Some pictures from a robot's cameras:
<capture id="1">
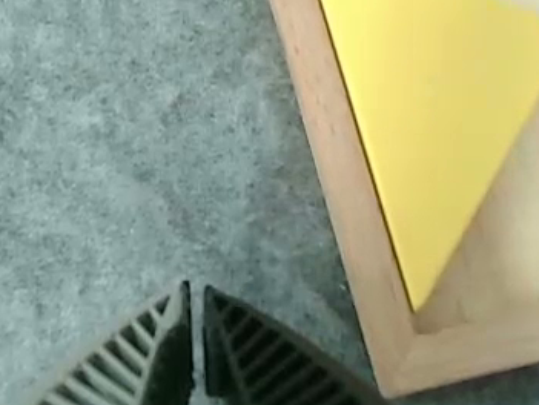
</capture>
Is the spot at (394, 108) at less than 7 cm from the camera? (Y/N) N.
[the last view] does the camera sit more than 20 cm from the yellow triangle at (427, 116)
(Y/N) N.
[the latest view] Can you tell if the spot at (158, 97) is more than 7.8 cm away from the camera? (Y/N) Y.
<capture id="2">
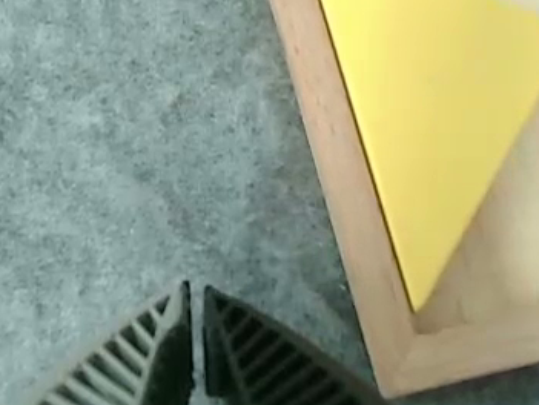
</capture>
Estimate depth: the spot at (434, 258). 13.1 cm.
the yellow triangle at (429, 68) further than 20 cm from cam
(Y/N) N.
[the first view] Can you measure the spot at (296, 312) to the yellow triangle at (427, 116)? 4.7 cm.
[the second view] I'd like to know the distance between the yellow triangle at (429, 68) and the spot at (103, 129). 6.9 cm.
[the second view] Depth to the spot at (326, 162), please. 13.9 cm.
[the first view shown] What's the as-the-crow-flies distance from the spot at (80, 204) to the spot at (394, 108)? 6.8 cm.
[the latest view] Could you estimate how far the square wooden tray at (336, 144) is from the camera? 13.9 cm.
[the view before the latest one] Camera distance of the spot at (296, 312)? 13.7 cm.
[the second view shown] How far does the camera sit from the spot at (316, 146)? 14.0 cm.
